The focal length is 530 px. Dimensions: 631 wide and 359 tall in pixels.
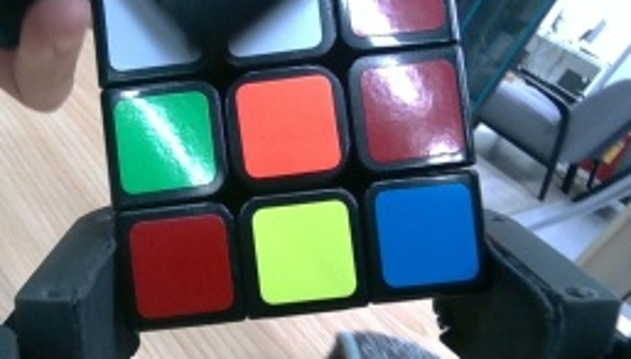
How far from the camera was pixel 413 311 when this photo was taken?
324 mm

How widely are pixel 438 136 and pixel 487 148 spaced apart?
3669 millimetres

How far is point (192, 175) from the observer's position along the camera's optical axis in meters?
0.082

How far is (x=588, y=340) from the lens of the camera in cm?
7.3

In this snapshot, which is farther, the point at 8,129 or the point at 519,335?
the point at 8,129

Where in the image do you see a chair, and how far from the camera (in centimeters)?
(573, 114), 314.9 centimeters

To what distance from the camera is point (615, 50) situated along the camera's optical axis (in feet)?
14.062

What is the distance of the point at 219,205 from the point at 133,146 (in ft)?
0.054

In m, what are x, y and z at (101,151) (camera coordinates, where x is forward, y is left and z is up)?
(0.312, 0.130, 0.017)

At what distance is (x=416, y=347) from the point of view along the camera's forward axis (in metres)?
0.195

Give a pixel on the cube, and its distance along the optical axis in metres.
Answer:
[293,121], 0.084 metres

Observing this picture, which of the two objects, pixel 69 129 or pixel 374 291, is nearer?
pixel 374 291

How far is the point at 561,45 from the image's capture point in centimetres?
446.2

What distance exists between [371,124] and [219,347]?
0.169 metres

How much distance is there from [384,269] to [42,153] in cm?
25.8

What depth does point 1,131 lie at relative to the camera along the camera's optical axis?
280 mm

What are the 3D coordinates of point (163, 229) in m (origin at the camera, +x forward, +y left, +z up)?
(0.080, 0.024, -0.008)

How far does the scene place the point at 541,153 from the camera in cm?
314.0

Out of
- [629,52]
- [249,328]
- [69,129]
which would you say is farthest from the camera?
[629,52]
